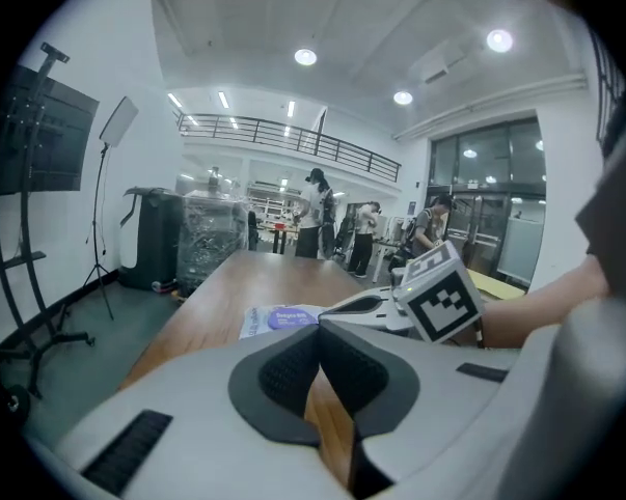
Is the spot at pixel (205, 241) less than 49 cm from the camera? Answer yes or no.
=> no
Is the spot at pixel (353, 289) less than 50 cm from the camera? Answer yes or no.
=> no
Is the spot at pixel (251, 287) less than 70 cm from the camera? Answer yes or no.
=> yes
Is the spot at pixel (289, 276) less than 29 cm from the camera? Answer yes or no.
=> no
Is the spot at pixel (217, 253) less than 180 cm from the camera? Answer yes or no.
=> yes
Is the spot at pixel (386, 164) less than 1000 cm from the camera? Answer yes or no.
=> yes
